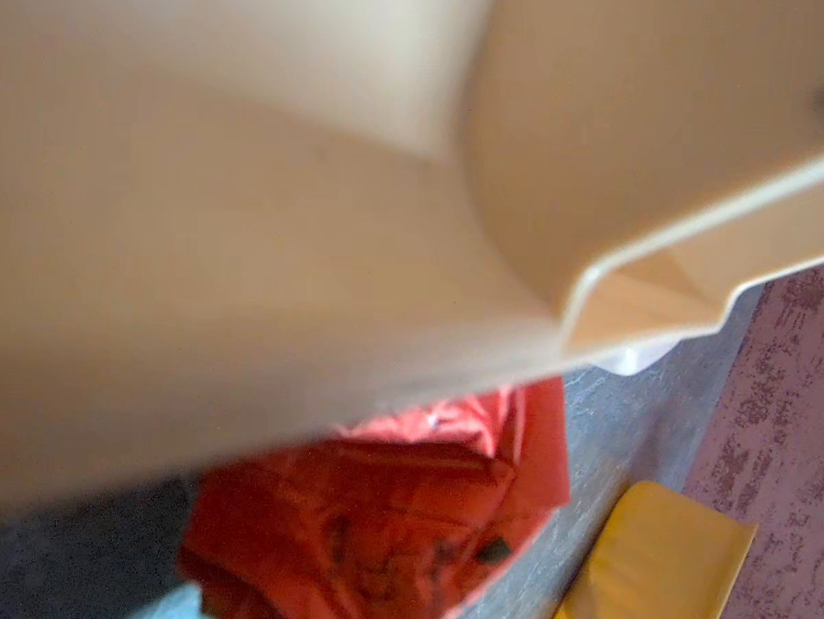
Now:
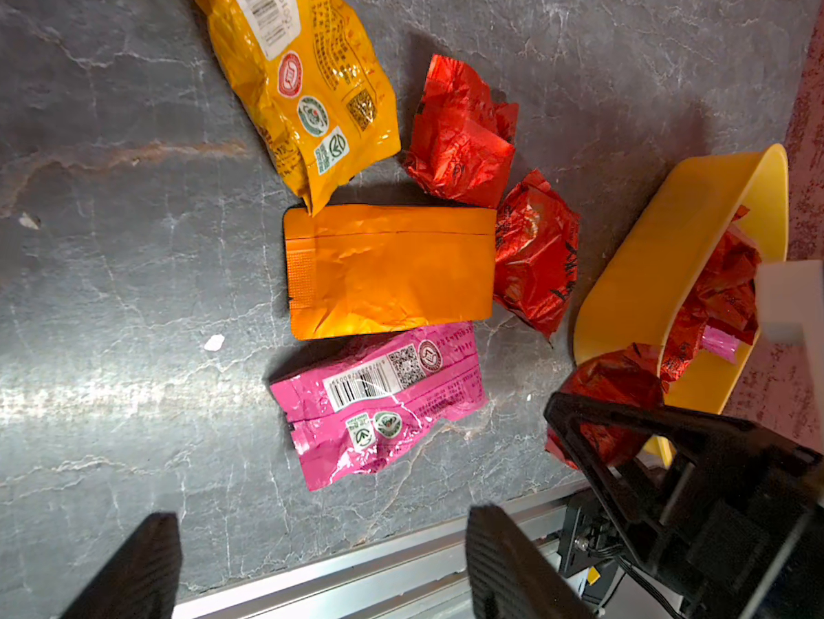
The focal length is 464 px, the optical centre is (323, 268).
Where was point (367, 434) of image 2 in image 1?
out of view
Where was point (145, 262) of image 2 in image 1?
out of view
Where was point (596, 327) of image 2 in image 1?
out of view
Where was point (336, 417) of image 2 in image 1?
out of view
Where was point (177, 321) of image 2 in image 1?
out of view
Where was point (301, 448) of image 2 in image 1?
out of view
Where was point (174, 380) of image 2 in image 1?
out of view
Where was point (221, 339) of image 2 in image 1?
out of view
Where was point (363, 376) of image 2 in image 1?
out of view
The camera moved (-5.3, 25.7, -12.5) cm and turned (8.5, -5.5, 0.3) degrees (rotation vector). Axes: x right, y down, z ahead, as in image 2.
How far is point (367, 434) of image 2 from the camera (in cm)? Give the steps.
Same point in image 1: out of view, so can't triangulate
Depth by eye ≈ 22.1 cm
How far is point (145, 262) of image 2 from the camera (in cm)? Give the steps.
Same point in image 1: out of view, so can't triangulate
Depth by eye ≈ 17.5 cm
